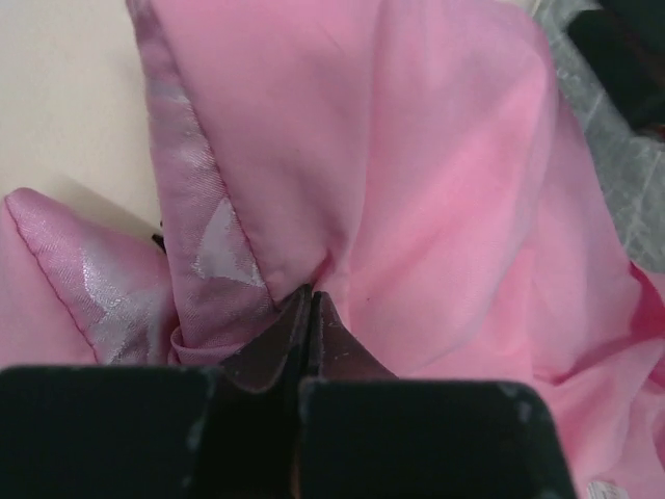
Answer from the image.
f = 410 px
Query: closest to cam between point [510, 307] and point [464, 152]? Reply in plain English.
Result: Looks like point [464, 152].
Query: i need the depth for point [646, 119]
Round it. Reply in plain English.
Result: Depth: 0.24 m.
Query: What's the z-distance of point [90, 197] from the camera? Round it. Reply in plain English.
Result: The depth is 0.20 m.
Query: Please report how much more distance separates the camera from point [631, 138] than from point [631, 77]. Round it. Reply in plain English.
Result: Roughly 0.13 m farther from the camera.
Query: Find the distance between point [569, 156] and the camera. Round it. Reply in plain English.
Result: Estimated at 0.30 m.
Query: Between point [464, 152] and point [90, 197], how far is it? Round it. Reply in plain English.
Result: Roughly 0.19 m in a straight line.
